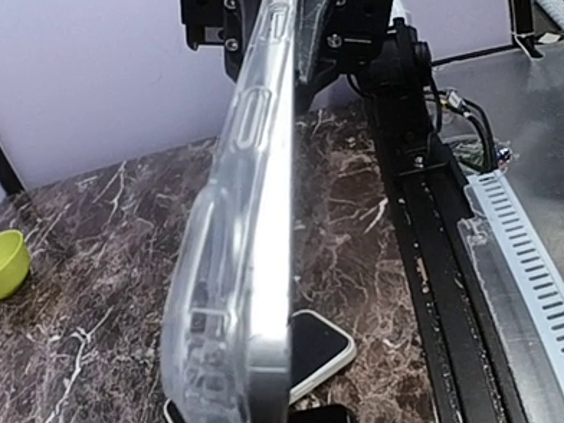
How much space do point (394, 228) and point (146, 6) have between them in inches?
21.31

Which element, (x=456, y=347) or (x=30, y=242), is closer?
(x=456, y=347)

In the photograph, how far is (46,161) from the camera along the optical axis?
0.927 m

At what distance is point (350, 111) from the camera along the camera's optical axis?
0.711 m

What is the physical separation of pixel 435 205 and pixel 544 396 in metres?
0.248

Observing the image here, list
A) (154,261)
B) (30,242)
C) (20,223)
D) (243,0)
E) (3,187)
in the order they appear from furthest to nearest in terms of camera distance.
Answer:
1. (3,187)
2. (20,223)
3. (30,242)
4. (154,261)
5. (243,0)

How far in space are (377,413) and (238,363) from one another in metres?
0.293

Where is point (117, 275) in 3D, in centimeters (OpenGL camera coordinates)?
(-19.3, -7.6, -55.6)

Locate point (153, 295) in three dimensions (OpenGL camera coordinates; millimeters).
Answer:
(-137, -90, -510)

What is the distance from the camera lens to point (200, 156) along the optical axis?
29.06 inches

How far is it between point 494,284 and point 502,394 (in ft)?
0.347

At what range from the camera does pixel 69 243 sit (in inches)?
25.62

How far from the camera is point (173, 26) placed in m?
0.753

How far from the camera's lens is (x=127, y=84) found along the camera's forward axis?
2.684ft

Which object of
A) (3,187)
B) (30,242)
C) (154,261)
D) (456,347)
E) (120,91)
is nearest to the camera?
(456,347)

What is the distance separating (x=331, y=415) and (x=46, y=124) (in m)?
0.798

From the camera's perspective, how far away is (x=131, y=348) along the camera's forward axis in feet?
1.489

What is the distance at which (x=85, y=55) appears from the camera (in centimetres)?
78.7

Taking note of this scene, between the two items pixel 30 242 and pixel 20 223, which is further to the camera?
pixel 20 223

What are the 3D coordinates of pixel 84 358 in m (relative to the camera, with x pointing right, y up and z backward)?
(-0.201, -0.150, -0.461)

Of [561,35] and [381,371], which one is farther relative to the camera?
[561,35]

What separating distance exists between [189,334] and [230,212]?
0.077 feet

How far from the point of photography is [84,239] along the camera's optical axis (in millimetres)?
647
